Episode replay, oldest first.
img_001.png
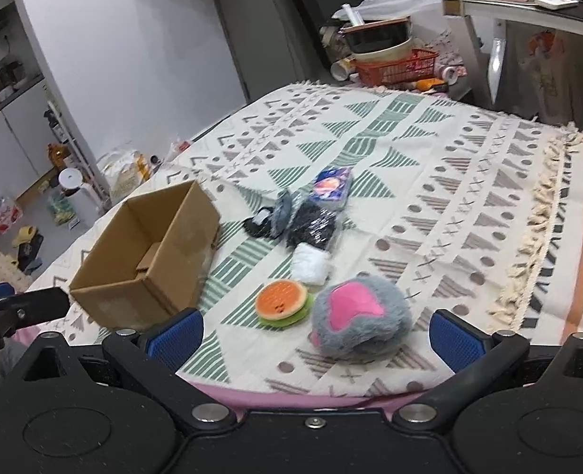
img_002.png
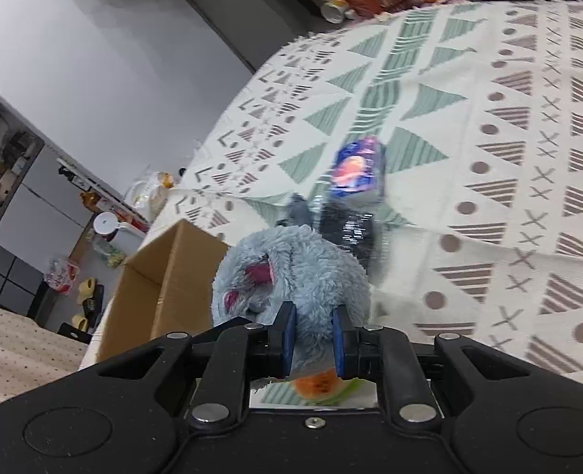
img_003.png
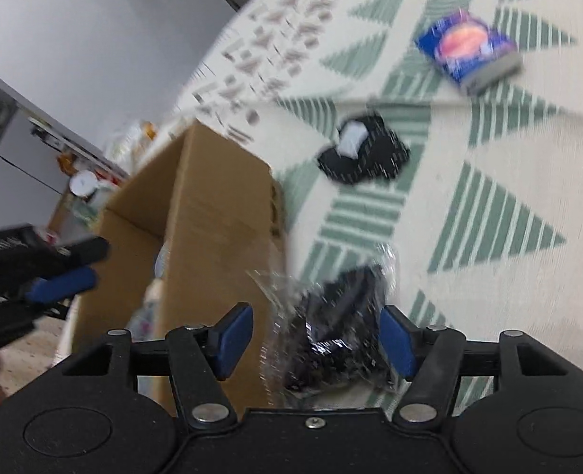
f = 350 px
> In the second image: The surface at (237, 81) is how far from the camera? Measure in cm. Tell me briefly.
About 168.4 cm.
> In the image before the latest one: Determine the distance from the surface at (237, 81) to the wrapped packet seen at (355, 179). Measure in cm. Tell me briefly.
About 158.2 cm.
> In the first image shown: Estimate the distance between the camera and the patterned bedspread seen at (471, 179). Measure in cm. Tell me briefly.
About 46.7 cm from the camera.
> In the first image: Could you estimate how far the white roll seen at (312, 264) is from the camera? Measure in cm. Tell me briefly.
Somewhere near 39.9 cm.
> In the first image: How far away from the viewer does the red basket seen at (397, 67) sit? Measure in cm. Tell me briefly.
Somewhere near 72.7 cm.
